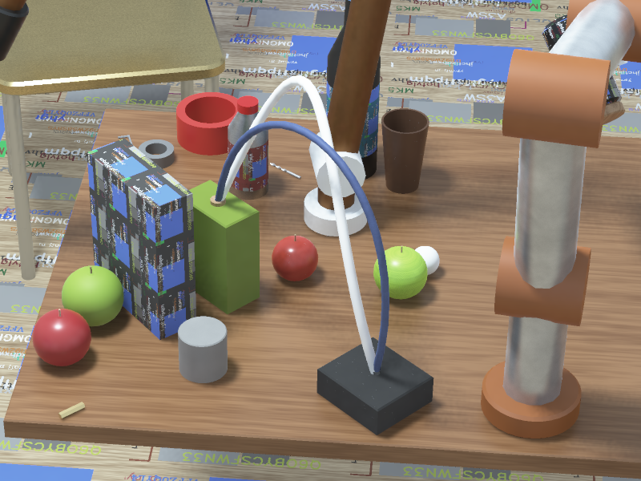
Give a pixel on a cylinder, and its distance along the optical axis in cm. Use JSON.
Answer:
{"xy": [203, 349], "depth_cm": 237.5}

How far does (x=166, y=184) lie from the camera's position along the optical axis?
239.8cm

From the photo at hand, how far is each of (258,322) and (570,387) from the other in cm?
42.6

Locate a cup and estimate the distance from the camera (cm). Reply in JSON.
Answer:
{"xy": [404, 148], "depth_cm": 270.6}

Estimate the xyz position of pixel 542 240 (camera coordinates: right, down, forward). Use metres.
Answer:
(0.250, 0.000, 2.150)

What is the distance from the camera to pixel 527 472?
11.112 feet

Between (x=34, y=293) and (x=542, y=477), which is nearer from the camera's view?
(x=542, y=477)

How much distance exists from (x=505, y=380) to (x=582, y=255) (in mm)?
206

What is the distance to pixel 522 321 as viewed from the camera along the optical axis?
2.265 meters

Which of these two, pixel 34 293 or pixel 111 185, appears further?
pixel 34 293

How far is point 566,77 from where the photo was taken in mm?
1979

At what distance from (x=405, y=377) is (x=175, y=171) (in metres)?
0.609

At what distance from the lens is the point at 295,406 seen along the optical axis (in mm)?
2374

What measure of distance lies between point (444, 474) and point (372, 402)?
1.095 metres

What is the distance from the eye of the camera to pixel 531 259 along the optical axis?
218.4cm

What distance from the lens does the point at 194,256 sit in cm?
244.1

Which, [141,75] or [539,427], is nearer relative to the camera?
[539,427]

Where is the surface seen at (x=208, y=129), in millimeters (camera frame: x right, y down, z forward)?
(-165, -163, 2809)

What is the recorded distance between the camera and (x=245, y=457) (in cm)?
340.8
